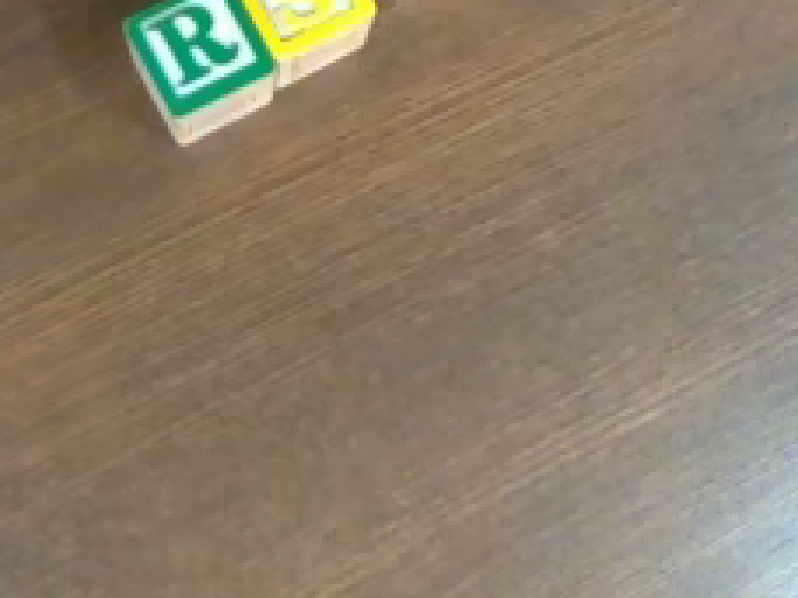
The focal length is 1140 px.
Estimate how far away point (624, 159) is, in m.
0.329
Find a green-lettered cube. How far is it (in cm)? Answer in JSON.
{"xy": [190, 40], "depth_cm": 29.0}
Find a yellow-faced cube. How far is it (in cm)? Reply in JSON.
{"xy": [309, 1], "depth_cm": 29.6}
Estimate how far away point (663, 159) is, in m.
0.330
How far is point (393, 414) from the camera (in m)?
0.311
